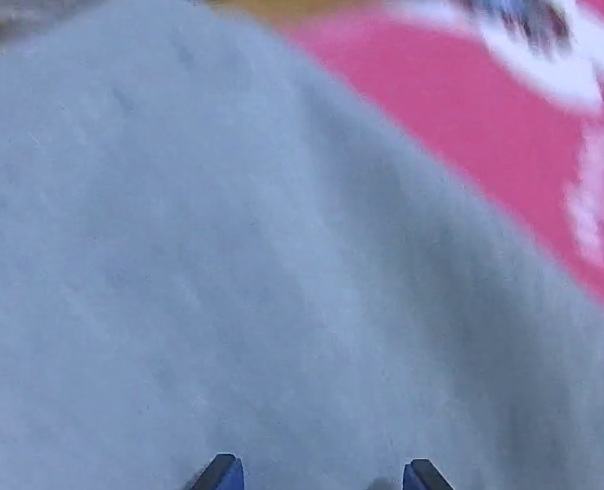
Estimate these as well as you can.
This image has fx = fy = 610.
<question>Relative to the surface at (123, 197), how far back does the surface at (342, 137) sit?
(a) 12.4 cm
(b) 3.2 cm
(c) 6.3 cm
(d) 24.3 cm</question>
<answer>b</answer>
<question>What distance is the surface at (334, 438) from the camera at?
(a) 17.1 cm
(b) 9.1 cm</question>
<answer>a</answer>
<question>Which one is farther, camera-wise: the surface at (335, 209) or the surface at (531, 154)?
(a) the surface at (531, 154)
(b) the surface at (335, 209)</question>
<answer>a</answer>
<question>how far away is the surface at (190, 168) from the camera in this shot
(a) 33.3 cm
(b) 19.1 cm</question>
<answer>b</answer>
<question>How far is the surface at (418, 379) from me, looking through this camera?
(a) 18.4 cm
(b) 12.5 cm
(c) 8.4 cm</question>
<answer>a</answer>
<question>Work out how far the surface at (335, 209) is from the surface at (531, 154).
(a) 14.5 cm
(b) 23.2 cm</question>
<answer>a</answer>
<question>How far is the surface at (342, 137) located from the surface at (190, 168)?
(a) 8.6 cm
(b) 3.6 cm
(c) 5.6 cm
(d) 13.4 cm</question>
<answer>c</answer>
